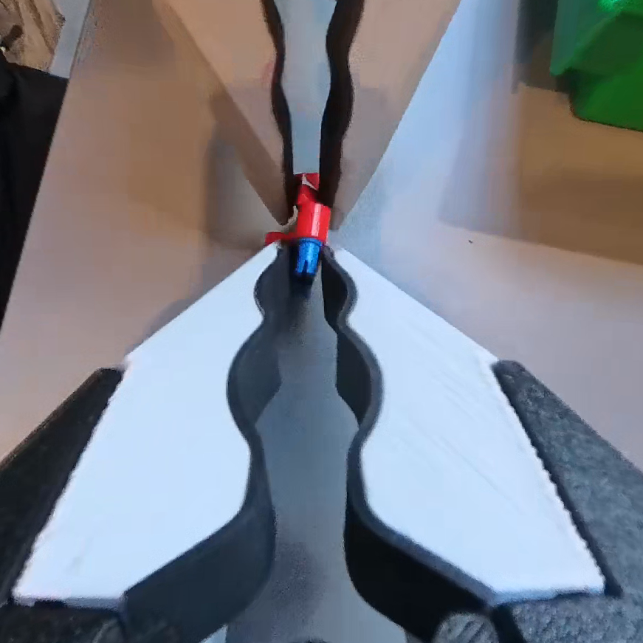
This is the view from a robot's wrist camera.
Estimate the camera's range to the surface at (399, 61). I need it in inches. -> About 4.6 in
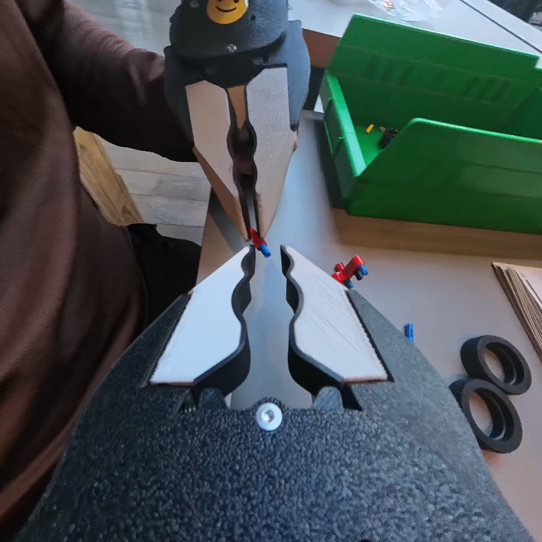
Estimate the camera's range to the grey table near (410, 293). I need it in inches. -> About 8.1 in
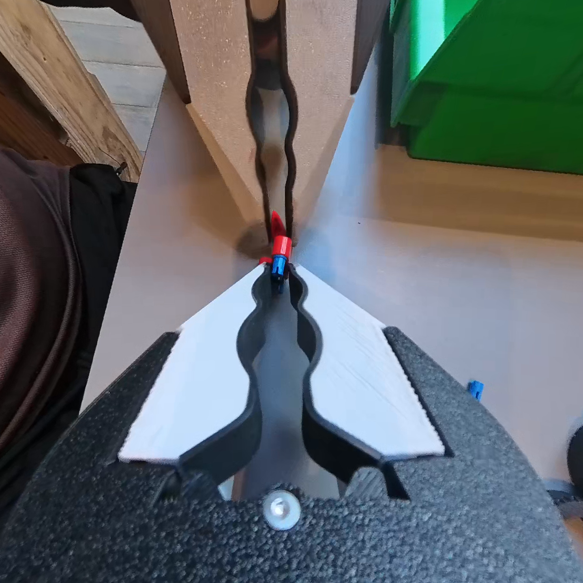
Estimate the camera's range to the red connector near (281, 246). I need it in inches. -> About 5.4 in
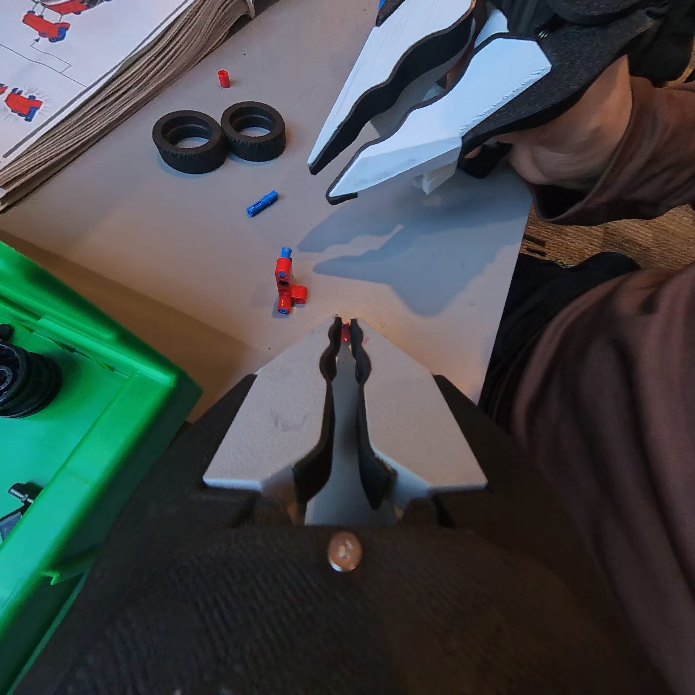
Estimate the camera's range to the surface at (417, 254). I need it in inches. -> About 7.7 in
